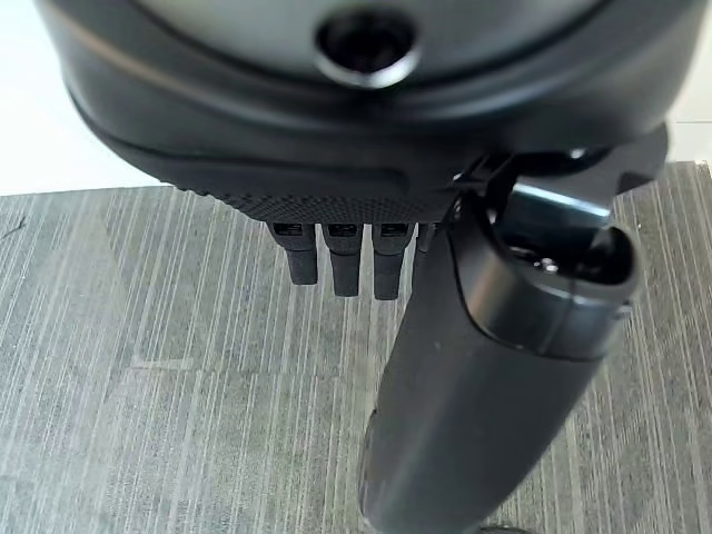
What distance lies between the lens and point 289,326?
0.507 m

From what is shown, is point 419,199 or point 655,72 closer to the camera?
point 655,72

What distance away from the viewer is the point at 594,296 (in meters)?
0.051

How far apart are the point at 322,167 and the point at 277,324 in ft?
1.567

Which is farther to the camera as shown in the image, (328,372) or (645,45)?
(328,372)

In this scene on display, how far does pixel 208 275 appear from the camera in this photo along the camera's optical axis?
1.770ft

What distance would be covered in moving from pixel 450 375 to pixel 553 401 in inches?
0.75

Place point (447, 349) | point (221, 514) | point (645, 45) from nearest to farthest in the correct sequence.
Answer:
point (645, 45) < point (447, 349) < point (221, 514)

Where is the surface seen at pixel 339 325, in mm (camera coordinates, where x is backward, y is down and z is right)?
(-501, 65, -49)

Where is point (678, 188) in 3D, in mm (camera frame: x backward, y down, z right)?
(-504, -141, 457)

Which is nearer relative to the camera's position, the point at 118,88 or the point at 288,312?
the point at 118,88

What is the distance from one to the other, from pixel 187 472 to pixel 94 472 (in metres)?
0.133

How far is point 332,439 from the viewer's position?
459 mm

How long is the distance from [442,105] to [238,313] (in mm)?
521

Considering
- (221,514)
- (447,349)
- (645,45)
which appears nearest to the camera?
(645,45)

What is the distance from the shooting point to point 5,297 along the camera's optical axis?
54.9 centimetres

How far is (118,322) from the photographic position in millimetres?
526

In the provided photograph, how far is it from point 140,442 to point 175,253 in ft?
0.930

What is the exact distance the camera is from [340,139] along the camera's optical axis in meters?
0.053

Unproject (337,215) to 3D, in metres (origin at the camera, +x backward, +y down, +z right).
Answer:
(-0.085, -0.017, -0.009)

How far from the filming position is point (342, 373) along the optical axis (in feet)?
1.576

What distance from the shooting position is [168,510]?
44.4cm

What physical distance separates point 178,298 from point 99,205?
24.7 centimetres
